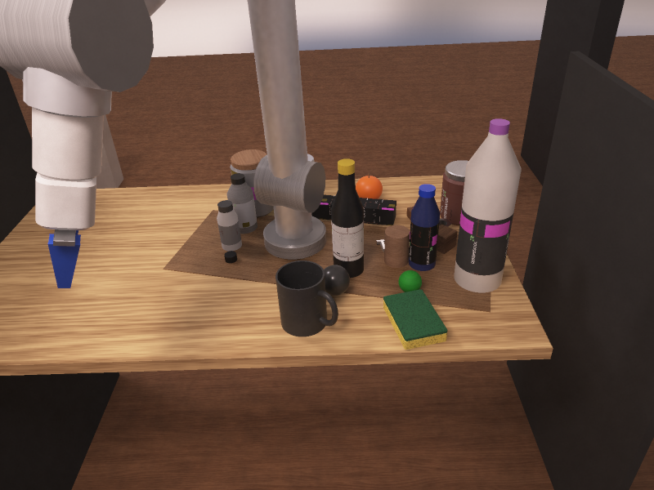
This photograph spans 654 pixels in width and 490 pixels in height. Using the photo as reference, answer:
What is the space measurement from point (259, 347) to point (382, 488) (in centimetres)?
77.0

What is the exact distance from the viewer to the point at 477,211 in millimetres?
901

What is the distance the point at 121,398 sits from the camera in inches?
68.27

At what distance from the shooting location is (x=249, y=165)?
1168 millimetres

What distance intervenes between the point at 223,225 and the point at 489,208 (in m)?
0.526

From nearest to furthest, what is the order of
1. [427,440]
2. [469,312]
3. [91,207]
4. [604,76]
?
[91,207] < [469,312] < [604,76] < [427,440]

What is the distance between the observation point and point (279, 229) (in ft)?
3.613

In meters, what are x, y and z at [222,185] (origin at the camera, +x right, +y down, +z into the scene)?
(-0.270, -0.154, 1.390)

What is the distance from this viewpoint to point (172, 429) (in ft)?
5.333

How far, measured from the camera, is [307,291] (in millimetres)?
860

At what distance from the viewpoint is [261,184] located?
1041mm

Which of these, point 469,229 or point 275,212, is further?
point 275,212

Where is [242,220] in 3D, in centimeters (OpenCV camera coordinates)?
(-18.4, -5.4, 116.9)

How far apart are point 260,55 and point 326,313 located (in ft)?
1.476

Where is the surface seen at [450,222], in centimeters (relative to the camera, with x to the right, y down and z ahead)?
(26.4, -4.8, 115.3)

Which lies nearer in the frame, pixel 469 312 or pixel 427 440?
pixel 469 312

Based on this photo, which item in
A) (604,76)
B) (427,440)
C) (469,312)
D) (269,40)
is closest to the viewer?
(269,40)

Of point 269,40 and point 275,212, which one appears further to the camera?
point 275,212

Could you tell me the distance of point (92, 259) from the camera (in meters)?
1.135

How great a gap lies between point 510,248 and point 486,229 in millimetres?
1518

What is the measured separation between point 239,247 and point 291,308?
0.307 m

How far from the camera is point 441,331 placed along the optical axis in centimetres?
87.0

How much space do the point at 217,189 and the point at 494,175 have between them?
2.475ft
